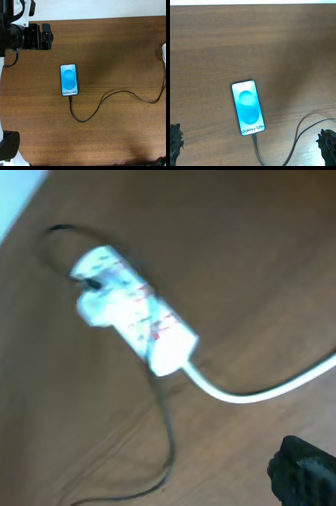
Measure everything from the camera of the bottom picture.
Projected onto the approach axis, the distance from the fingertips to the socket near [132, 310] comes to 12.1 inches.
